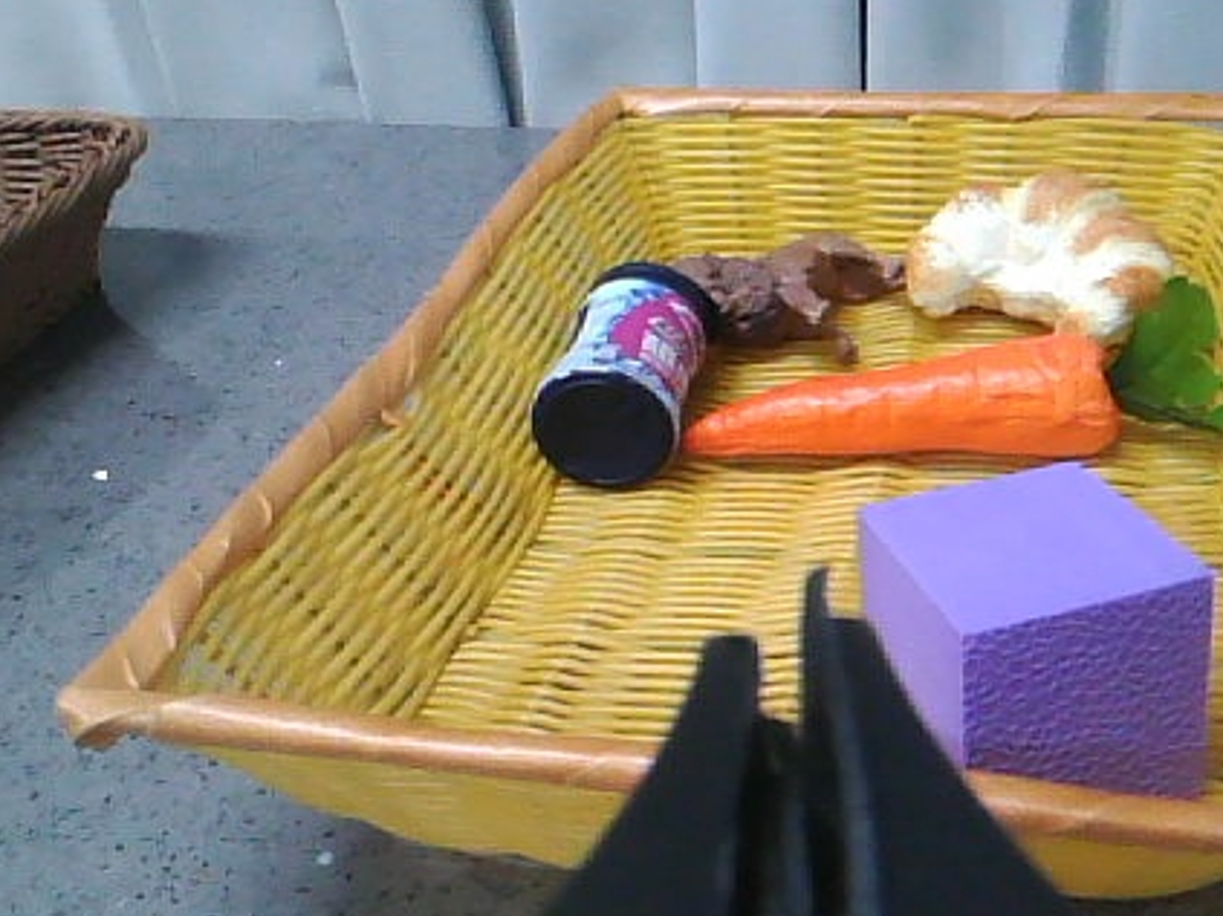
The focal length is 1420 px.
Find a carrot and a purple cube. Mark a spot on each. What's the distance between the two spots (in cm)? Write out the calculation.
Carrot: at (1022, 394), depth: about 45.1 cm
Purple cube: at (1042, 619), depth: about 29.2 cm
Gap in the image plane: about 4.8 cm
Depth gap = 45.1 - 29.2 = 15.9 cm
Total distance = sqrt(gap in the image plane^2 + depth gap^2) = sqrt(4.8^2 + 15.9^2) = 16.6 cm
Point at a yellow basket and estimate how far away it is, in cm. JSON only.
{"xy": [438, 640], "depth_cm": 38.9}
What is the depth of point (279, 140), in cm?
77.3
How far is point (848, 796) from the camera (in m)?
0.086
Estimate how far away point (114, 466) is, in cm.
50.3
